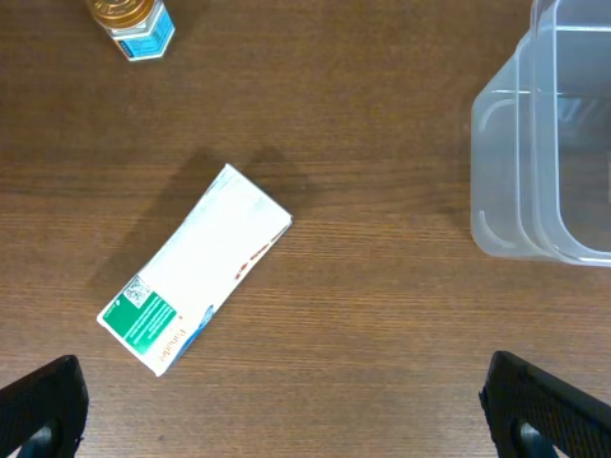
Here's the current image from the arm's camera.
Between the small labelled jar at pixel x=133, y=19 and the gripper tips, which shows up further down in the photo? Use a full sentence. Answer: The gripper tips are further down in the photo.
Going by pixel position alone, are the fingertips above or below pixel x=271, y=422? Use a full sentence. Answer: In the photo, the fingertips are above pixel x=271, y=422.
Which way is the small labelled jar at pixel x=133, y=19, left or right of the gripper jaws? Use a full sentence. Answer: Relative to the end effector, the small labelled jar at pixel x=133, y=19 falls on the left.
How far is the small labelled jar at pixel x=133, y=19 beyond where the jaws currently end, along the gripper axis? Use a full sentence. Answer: Along the gripper's pointing direction, the small labelled jar at pixel x=133, y=19 lies ahead of the fingertips by 8.2in.
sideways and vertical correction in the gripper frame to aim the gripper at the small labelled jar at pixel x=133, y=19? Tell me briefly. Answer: It's 3.7in left and 3.0in up.
